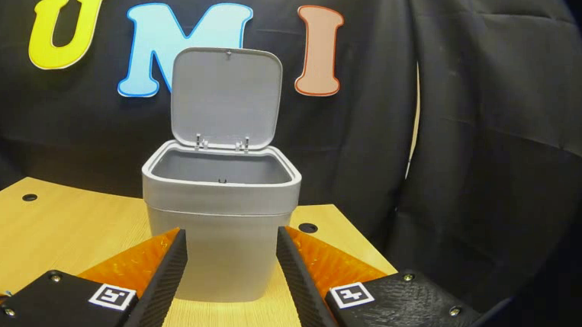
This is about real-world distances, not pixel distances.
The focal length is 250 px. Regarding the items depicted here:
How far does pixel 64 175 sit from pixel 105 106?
339 millimetres

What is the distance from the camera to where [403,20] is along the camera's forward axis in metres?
0.621

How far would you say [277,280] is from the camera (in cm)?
43.2

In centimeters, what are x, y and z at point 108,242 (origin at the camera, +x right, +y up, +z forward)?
(-38.3, -22.5, 40.4)

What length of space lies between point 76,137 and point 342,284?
0.759 metres

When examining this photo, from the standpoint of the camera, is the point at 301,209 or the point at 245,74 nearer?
the point at 245,74

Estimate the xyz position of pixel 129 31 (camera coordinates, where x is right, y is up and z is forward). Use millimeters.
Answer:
(-404, 383, 432)

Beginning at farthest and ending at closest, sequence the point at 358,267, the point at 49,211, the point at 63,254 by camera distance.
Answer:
the point at 49,211 → the point at 63,254 → the point at 358,267

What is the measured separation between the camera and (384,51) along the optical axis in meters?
0.673

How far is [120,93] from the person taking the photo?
48.1 cm

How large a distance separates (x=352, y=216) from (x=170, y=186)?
0.760m

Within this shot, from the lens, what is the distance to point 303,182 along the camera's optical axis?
0.789 meters

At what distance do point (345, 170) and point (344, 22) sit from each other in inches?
21.21

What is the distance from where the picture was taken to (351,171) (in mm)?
818

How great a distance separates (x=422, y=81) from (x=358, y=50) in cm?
24.2

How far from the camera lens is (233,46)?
51.8cm

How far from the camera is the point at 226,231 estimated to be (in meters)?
0.276

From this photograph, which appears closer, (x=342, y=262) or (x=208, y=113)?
(x=342, y=262)

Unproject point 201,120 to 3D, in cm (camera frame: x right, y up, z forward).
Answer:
(-15.4, 8.5, 39.4)

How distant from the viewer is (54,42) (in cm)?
34.9

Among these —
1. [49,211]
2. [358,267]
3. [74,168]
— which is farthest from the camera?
[74,168]

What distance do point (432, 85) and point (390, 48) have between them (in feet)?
0.626

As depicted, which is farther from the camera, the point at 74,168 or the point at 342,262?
the point at 74,168
